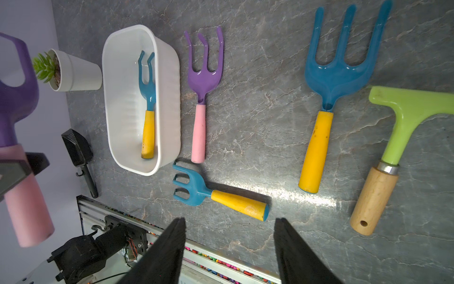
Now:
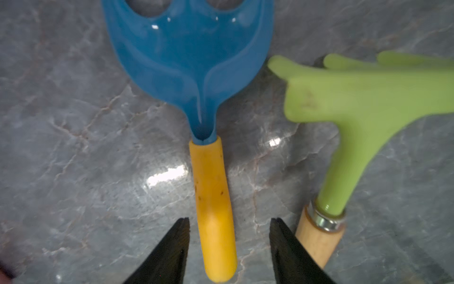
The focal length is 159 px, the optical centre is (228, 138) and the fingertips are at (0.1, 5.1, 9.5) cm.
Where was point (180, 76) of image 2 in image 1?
[325, 84]
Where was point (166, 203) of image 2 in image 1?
[290, 144]
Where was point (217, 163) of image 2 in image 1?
[329, 122]
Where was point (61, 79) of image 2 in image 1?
[277, 80]
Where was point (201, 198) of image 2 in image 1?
[316, 136]
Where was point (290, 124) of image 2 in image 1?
[373, 119]
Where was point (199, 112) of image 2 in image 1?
[328, 99]
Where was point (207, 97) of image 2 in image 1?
[333, 94]
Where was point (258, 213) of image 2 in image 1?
[339, 170]
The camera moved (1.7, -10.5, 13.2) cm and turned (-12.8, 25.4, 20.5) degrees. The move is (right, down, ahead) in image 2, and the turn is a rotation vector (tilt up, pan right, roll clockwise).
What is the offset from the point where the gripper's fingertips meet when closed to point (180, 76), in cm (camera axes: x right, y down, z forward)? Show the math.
Same point in image 1: (325, 84)
Lens distortion: small, but non-square pixels can throw off triangulation
Estimated depth ≈ 7.8 cm
Right of the camera ≈ -2.3 cm
Down from the camera ≈ -2.8 cm
From the fingertips = (right, down, depth) − fingertips = (-2.3, -2.8, 7.8) − (0.1, 5.1, 9.5) = (-2.4, -7.9, -1.7) cm
Between the fingers? no
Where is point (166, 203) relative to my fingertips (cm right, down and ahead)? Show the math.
Same point in image 1: (290, 144)
Lens distortion: small
With the camera's turn undone = (290, 144) rotated by (12.8, -25.4, -20.5) degrees = (210, 100)
Parallax in y = 100 − 203 = -103 px
Pixels from centre = 100 − 138 = -38 px
Depth = (focal length × move down − pixels from centre × move ahead) / parallax = (159 × (-10.5) − (-38) × 13.2) / (-103) = (-1669.5 − (-501.6)) / (-103) = -1167.9 / (-103) = 11.3 cm
Right of the camera ≈ -4.4 cm
Down from the camera ≈ 4.4 cm
From the fingertips = (right, down, depth) − fingertips = (-4.4, 4.4, 11.3) − (0.1, 5.1, 9.5) = (-4.5, -0.7, 1.8) cm
Between the fingers? no
